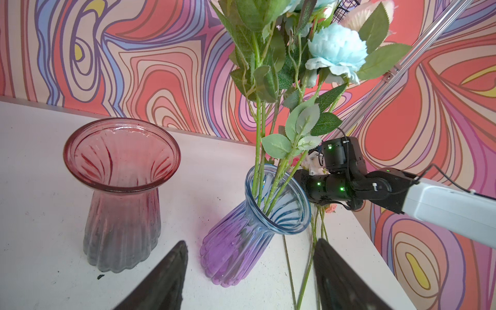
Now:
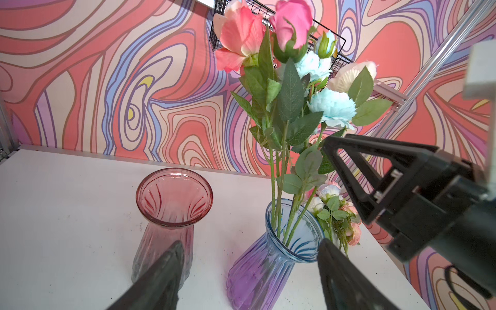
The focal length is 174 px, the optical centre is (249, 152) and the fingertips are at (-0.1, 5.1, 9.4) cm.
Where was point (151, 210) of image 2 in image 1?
[95, 172]
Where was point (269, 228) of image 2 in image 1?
[248, 196]
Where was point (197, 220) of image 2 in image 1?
[159, 183]
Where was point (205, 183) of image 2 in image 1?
[171, 140]
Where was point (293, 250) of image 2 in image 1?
[274, 219]
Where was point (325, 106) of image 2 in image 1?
[332, 45]
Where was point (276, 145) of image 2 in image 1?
[269, 93]
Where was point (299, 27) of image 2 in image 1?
out of view
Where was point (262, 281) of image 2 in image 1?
[238, 251]
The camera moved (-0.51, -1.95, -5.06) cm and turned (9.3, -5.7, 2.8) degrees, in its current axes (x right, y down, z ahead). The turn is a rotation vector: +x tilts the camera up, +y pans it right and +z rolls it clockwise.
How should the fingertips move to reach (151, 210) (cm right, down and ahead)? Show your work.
Same point in image 1: (95, 172)
Lens distortion: small
With the camera's turn undone = (95, 172) rotated by (-9.3, 5.7, -2.8) degrees = (121, 206)
Disparity in x = 121 − 151 = -30 px
Pixels from centre = 121 − 249 = -128 px
Depth = (focal length × move right − pixels from centre × move ahead) / disparity = (174 × (-0.51) − (-128) × (-5.06)) / (-30) = (-88.74 − 647.68) / (-30) = -736.42 / (-30) = 24.5 cm
Right of the camera ≈ -13.8 cm
Down from the camera ≈ 7.7 cm
From the fingertips = (right, down, depth) − fingertips = (-13.8, 7.7, 24.5) − (-0.1, 5.1, 9.4) = (-13.7, 2.6, 15.1) cm
Would closing now pinch that exact spot? no
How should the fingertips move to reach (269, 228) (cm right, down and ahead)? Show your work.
Same point in image 1: (248, 196)
Lens distortion: small
With the camera's turn undone = (248, 196) rotated by (-9.3, 5.7, -2.8) degrees = (269, 228)
Disparity in x = 269 − 269 = 0 px, too small to triangulate
Depth ≈ 24.5 cm
Right of the camera ≈ 2.7 cm
Down from the camera ≈ 10.1 cm
From the fingertips = (right, down, depth) − fingertips = (2.7, 10.1, 24.5) − (-0.1, 5.1, 9.4) = (2.8, 5.0, 15.1) cm
Would closing now pinch that exact spot? no
